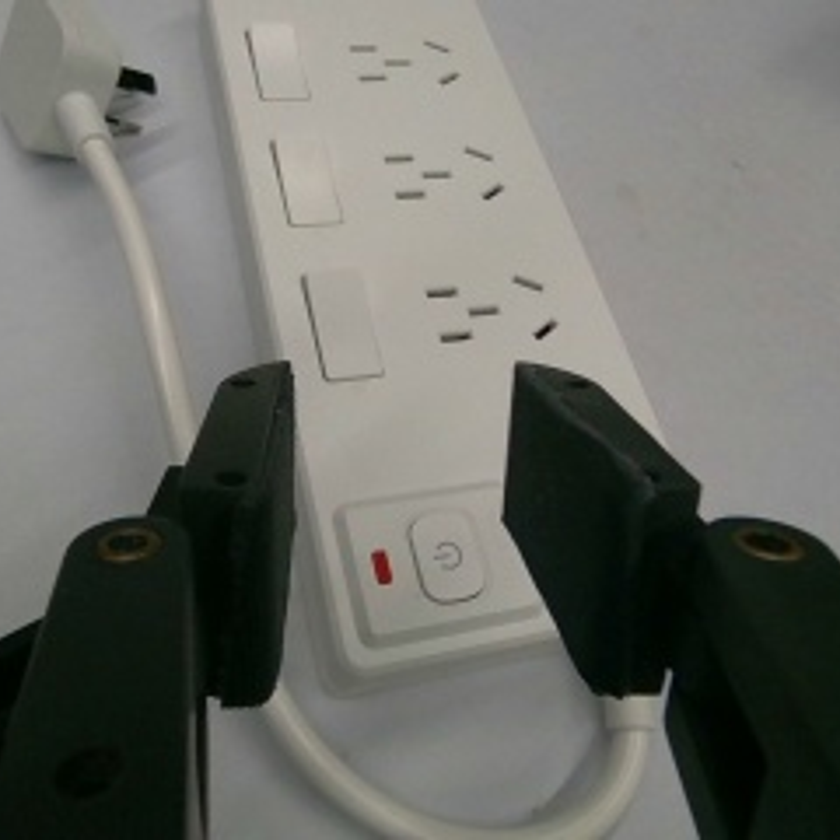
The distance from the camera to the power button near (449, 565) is 15 centimeters.
